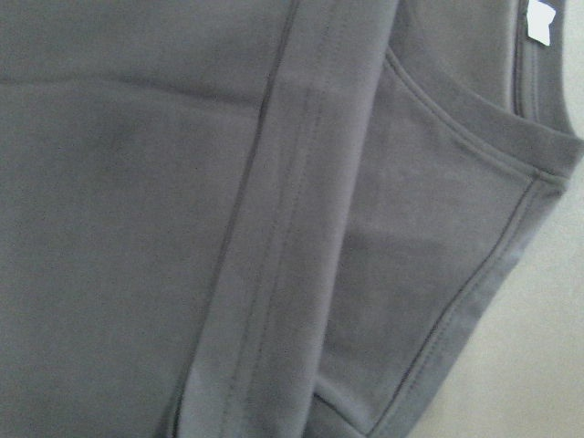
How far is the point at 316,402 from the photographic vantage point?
15.2cm

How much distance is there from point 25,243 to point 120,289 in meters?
0.036

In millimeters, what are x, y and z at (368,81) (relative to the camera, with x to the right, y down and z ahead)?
(30, -55, 171)

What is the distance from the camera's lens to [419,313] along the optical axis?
16.3 centimetres

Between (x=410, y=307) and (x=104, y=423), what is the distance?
11.6cm

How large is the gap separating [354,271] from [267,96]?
0.249 feet

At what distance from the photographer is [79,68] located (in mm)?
156

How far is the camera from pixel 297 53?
0.169 meters

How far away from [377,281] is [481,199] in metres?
0.056

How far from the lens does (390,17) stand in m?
0.177

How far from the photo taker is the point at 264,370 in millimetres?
149

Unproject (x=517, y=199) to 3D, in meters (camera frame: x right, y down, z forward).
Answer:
(0.094, -0.008, 0.176)

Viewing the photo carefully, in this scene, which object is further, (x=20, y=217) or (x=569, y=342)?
(x=569, y=342)

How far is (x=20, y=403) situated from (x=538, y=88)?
0.769ft

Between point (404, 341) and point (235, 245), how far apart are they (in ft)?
0.243

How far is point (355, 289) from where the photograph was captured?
16.0cm

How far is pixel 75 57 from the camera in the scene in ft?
0.512

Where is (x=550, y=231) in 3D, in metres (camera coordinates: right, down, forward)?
(0.108, 0.006, 0.177)

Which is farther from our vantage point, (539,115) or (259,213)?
(539,115)

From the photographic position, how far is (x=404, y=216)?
16.7 centimetres
